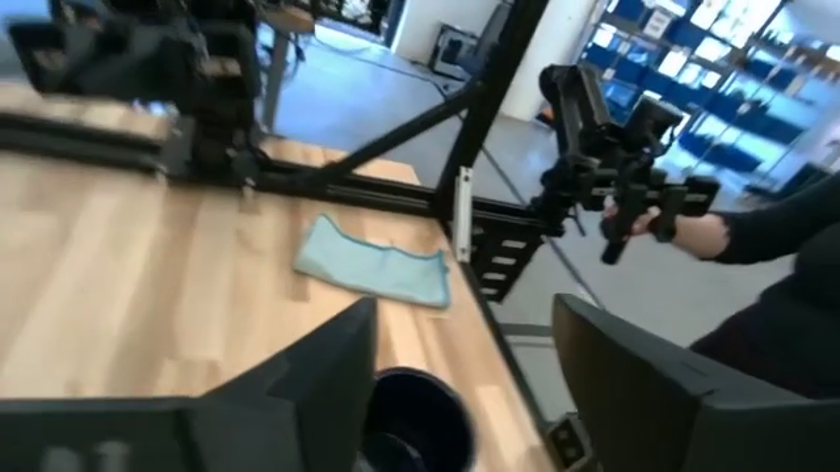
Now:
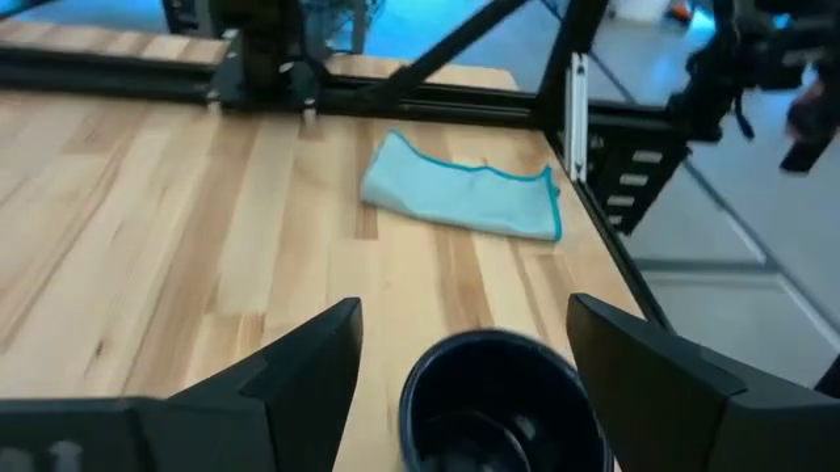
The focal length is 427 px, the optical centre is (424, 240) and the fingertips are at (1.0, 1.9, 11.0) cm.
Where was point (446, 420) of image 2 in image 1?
[372, 438]
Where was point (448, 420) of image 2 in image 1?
[373, 438]
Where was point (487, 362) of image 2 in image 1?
[401, 392]
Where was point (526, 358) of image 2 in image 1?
[429, 391]
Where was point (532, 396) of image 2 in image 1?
[429, 422]
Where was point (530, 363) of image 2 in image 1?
[431, 395]
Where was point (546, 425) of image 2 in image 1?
[438, 439]
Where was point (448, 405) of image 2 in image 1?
[373, 427]
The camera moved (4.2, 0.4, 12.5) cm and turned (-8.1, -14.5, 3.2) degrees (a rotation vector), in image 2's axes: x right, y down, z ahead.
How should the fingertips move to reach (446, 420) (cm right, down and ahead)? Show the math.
Same point in image 1: (372, 438)
Lens distortion: small
Corrected for the turn = (372, 438) rotated by (8.1, 14.5, -3.2) degrees = (490, 369)
Disparity in y = 369 - 420 = -51 px
Pixels from centre = 369 - 240 = 129 px
Depth = (focal length * move down - pixels from centre * move ahead) / disparity = (427 * 0.4 - 129 * 12.5) / (-51) = (170.8 - 1612.5) / (-51) = -1441.7 / (-51) = 28.3 cm
Right of the camera = (x - centre x) * depth / focal length = (446 - 424) * 28.3 / 427 = 1.5 cm
Down from the camera = (y - centre y) * depth / focal length = (420 - 240) * 28.3 / 427 = 11.9 cm
From the fingertips = (right, down, depth) - fingertips = (1.5, 11.9, 28.3) - (1.0, 1.9, 11.0) = (0.5, 10.0, 17.3) cm
Would closing now pinch that exact spot? no
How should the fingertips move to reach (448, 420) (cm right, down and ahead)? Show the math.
Same point in image 1: (373, 438)
Lens distortion: small
Corrected for the turn = (373, 438) rotated by (8.1, 14.5, -3.2) degrees = (491, 369)
Disparity in y = 369 - 420 = -51 px
Pixels from centre = 369 - 240 = 129 px
Depth = (focal length * move down - pixels from centre * move ahead) / disparity = (427 * 0.4 - 129 * 12.5) / (-51) = (170.8 - 1612.5) / (-51) = -1441.7 / (-51) = 28.3 cm
Right of the camera = (x - centre x) * depth / focal length = (448 - 424) * 28.3 / 427 = 1.6 cm
Down from the camera = (y - centre y) * depth / focal length = (420 - 240) * 28.3 / 427 = 11.9 cm
From the fingertips = (right, down, depth) - fingertips = (1.6, 11.9, 28.3) - (1.0, 1.9, 11.0) = (0.6, 10.0, 17.3) cm
Would closing now pinch that exact spot? no
